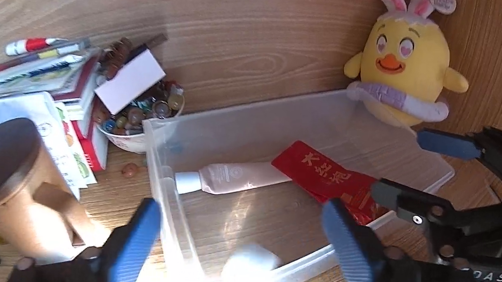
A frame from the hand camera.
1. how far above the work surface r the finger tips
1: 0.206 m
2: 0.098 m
2
